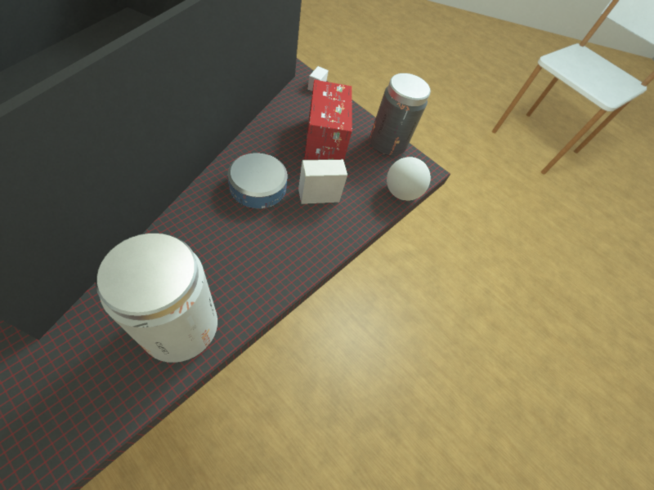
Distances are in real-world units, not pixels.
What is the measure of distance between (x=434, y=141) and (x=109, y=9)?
168.2 centimetres

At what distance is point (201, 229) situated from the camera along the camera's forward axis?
478mm

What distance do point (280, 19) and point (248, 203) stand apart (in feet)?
0.99

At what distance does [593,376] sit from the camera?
1.38 m

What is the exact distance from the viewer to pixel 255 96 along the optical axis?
58.2 centimetres

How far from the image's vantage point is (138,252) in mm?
292

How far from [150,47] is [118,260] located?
0.21 m

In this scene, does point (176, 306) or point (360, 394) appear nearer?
point (176, 306)

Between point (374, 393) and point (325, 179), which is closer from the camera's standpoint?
point (325, 179)

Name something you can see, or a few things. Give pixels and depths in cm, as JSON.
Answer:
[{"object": "jar", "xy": [399, 113], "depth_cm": 54.0}, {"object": "block", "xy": [317, 75], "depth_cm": 65.9}, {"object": "box", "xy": [321, 180], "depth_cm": 49.1}, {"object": "ball", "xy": [408, 178], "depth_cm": 51.4}]

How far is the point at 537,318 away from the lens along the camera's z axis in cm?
148.0

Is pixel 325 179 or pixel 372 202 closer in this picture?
pixel 325 179

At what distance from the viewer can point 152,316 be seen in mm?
274

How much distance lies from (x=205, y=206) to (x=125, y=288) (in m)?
0.24

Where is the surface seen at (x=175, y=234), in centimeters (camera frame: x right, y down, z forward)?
(-20.4, -1.4, 46.7)

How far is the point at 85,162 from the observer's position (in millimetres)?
329

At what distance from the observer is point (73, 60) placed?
0.61m

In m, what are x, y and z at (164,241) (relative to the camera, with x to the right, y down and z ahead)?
(-0.141, -0.003, 0.302)
